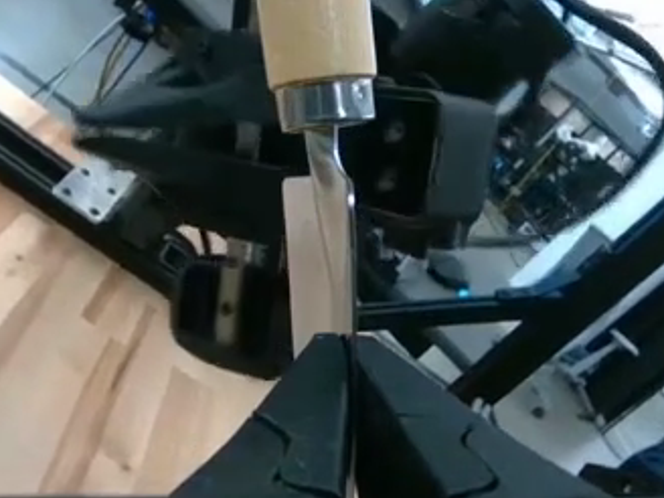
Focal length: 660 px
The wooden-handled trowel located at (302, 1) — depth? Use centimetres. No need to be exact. 10 cm.
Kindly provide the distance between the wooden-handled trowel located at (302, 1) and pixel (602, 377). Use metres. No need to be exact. My estimate is 4.16 m.
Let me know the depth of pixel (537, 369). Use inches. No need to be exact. Its depth is about 25 in.
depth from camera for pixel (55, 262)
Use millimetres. Its depth is about 531 mm.
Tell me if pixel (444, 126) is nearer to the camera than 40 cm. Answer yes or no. yes
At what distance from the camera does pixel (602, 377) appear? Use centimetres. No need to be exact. 388 cm from the camera.
